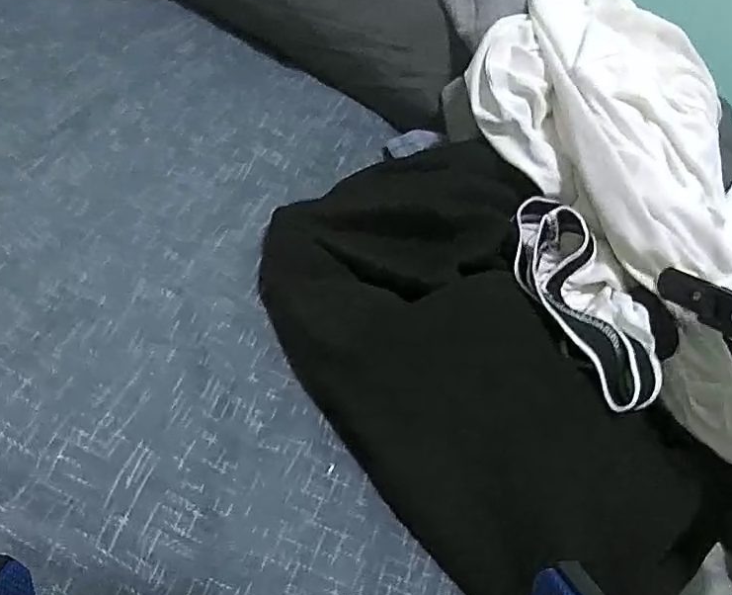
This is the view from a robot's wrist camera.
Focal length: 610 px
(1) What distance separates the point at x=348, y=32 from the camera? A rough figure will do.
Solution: Approx. 16 in
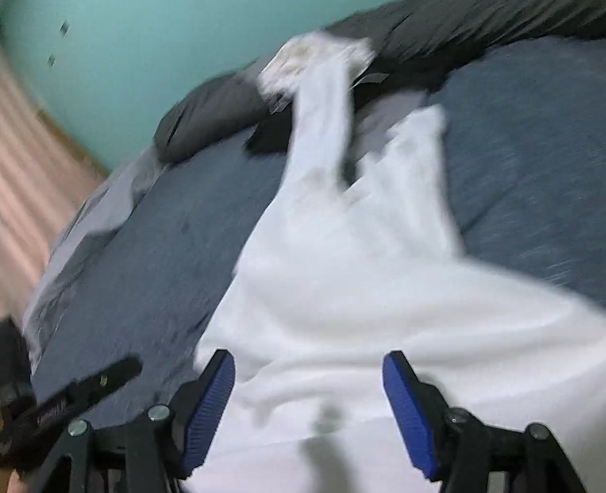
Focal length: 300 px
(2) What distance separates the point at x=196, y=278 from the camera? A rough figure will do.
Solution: Approx. 15 in
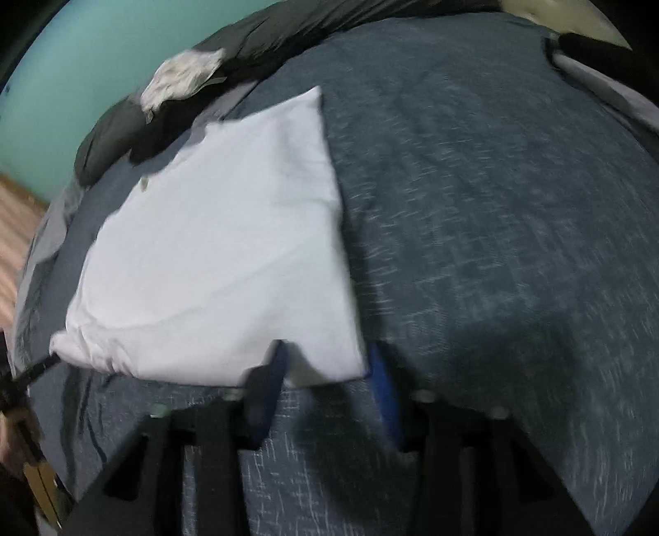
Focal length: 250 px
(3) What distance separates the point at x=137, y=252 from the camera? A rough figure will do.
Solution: Approx. 10 in
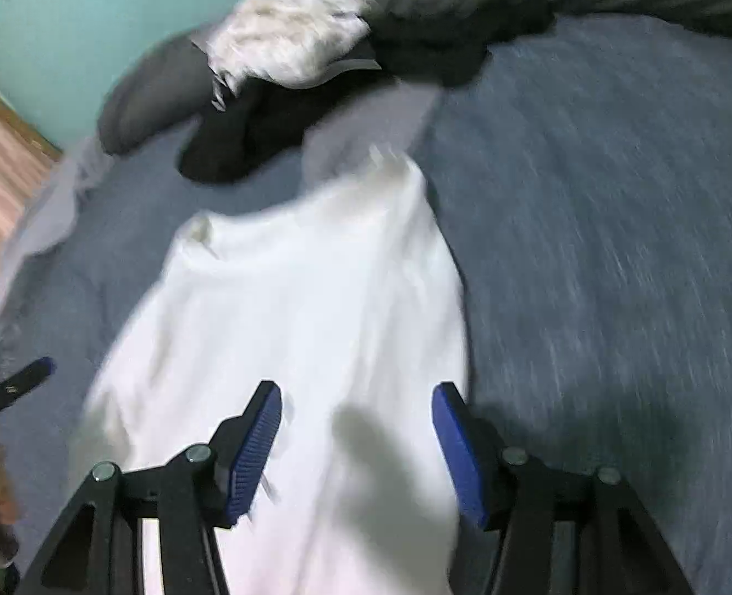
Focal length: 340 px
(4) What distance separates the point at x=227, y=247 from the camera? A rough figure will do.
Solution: Approx. 10 in
